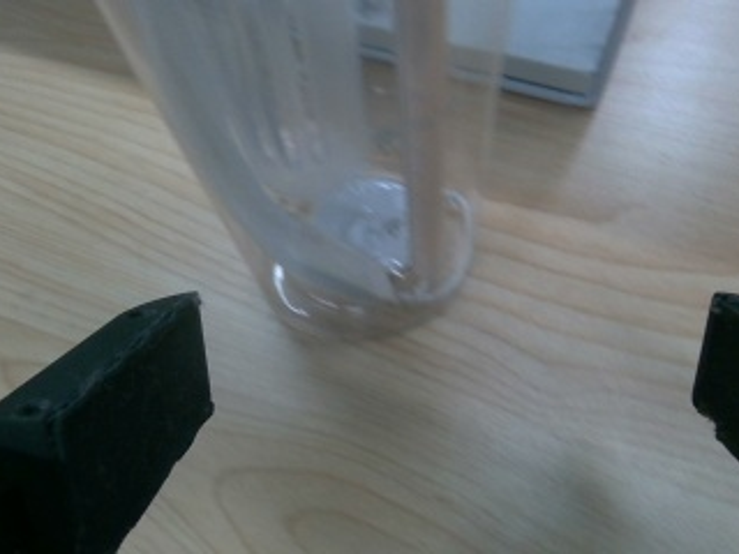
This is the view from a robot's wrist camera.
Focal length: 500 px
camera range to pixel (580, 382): 13 cm
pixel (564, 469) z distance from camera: 12 cm
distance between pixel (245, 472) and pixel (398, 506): 4 cm
